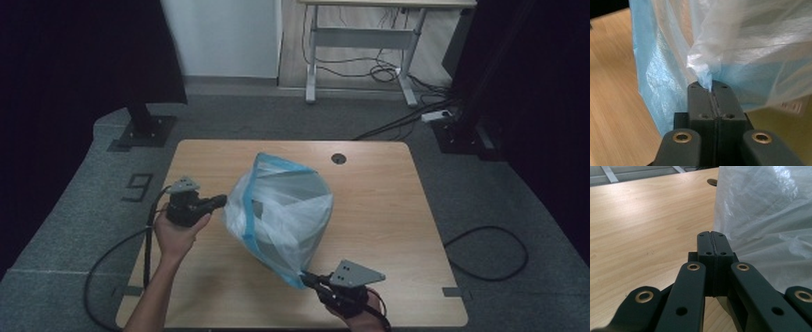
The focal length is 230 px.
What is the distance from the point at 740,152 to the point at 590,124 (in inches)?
8.90

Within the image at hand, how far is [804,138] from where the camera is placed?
7.14 inches

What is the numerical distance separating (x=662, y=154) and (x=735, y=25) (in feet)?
0.196

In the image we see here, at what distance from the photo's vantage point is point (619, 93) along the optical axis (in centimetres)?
29.2

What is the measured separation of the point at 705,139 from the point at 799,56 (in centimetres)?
5.8

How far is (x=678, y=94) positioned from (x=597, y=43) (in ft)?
1.011

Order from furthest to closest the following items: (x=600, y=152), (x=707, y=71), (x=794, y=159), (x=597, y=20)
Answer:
1. (x=597, y=20)
2. (x=600, y=152)
3. (x=707, y=71)
4. (x=794, y=159)

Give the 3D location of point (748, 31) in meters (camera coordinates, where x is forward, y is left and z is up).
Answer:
(0.101, -0.020, 0.022)

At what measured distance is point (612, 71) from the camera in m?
0.328

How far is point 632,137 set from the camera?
24.0 cm

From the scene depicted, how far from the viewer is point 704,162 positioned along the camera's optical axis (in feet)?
0.266

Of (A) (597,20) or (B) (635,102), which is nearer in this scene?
(B) (635,102)

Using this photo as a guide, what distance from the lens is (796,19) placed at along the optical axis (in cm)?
9.7

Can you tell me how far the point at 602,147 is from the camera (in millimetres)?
232

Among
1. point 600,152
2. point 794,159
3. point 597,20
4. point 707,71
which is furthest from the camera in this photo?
point 597,20

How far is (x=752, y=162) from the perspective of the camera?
64 millimetres

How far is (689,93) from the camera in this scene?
0.100m

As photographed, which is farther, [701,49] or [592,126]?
[592,126]

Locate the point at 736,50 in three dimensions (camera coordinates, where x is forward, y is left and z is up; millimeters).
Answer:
(106, -16, 14)

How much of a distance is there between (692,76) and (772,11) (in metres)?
0.050

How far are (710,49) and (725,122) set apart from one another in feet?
0.132

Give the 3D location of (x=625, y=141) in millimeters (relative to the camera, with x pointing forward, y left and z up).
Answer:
(236, 79, -61)
